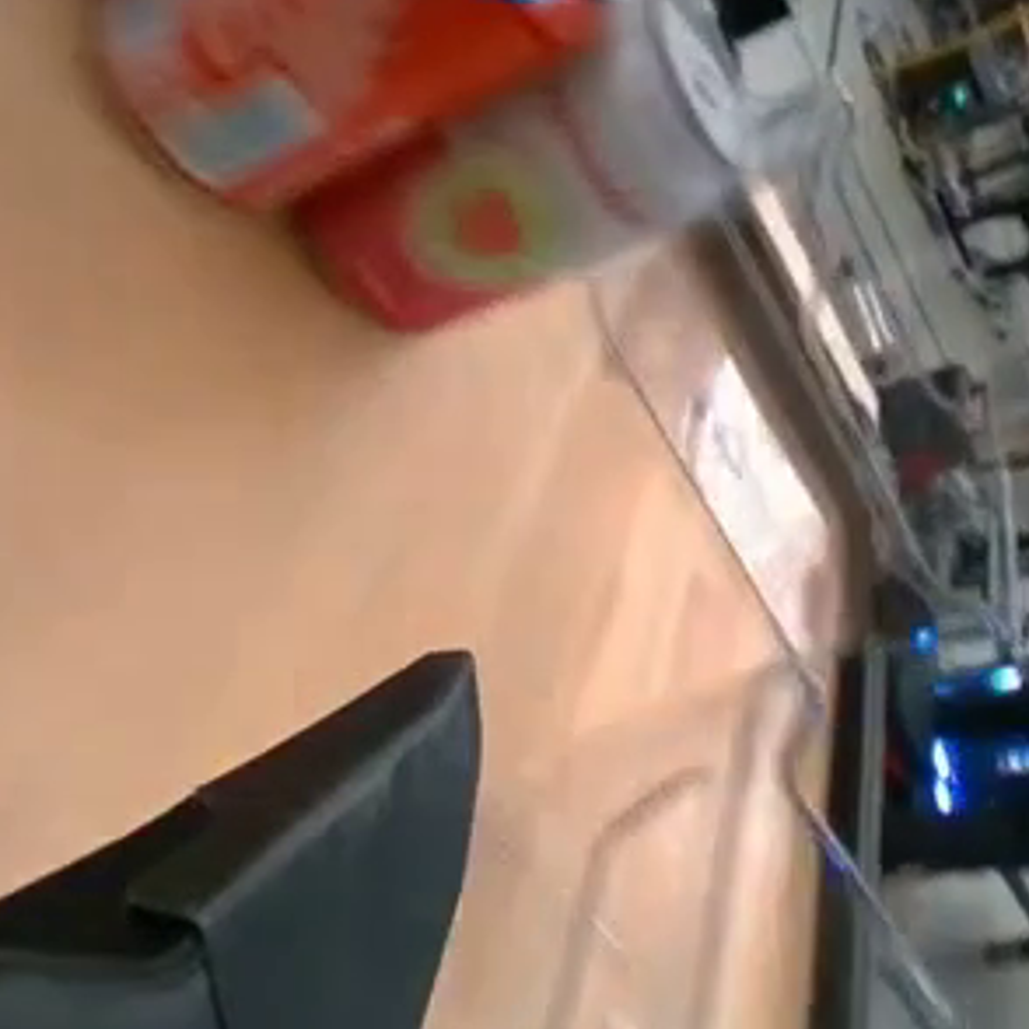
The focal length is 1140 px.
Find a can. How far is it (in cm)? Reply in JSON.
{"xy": [603, 159], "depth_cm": 28.5}
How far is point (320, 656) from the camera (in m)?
0.284
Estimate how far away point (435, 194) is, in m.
0.297
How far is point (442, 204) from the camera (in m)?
0.299
